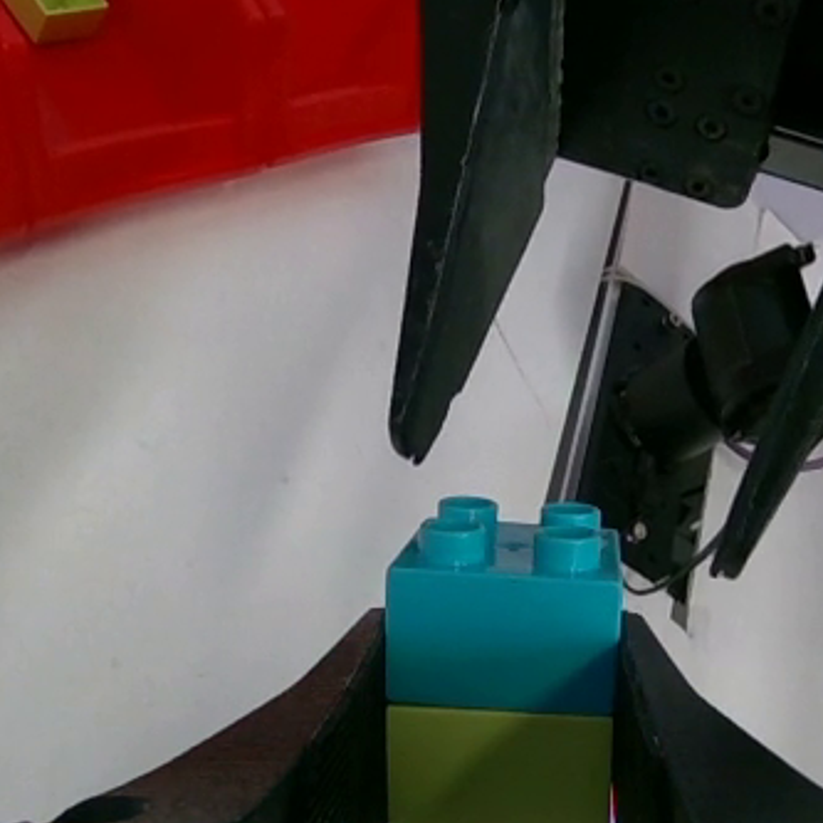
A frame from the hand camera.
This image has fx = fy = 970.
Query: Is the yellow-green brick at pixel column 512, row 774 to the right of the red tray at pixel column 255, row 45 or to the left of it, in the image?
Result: right
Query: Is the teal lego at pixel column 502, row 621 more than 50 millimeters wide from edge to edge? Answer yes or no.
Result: No
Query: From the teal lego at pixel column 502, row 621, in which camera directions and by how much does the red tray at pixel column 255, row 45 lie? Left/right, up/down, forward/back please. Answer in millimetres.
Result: 118 left / 214 up / 283 forward
